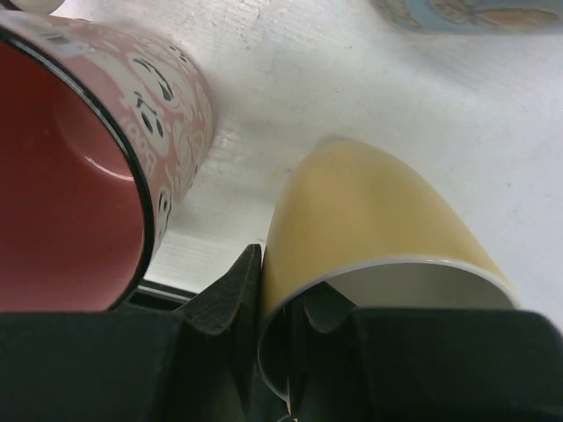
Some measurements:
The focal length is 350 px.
> Do you see a yellow mug anywhere?
Yes
> is the camera less than 5cm away from the pink mug located at <167, 114>
No
